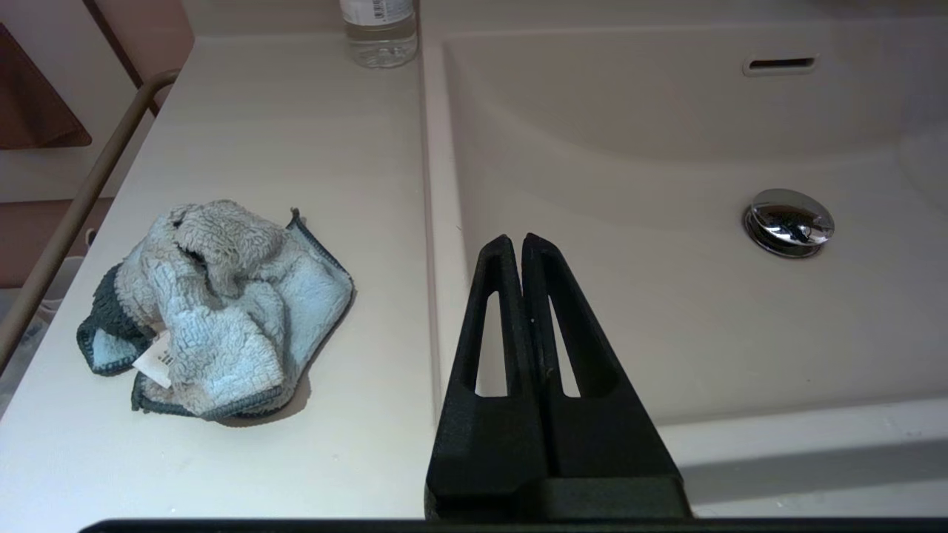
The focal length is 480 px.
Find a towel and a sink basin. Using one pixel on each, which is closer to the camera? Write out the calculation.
Towel: pixel (232, 280), depth ≈ 26.0 cm
Sink basin: pixel (613, 126), depth ≈ 44.1 cm
Depths: 26.0 < 44.1
Closer to the camera: towel
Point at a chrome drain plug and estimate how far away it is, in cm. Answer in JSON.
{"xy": [788, 220], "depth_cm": 38.5}
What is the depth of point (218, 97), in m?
0.425
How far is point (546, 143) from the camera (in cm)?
44.2
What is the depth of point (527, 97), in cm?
42.3
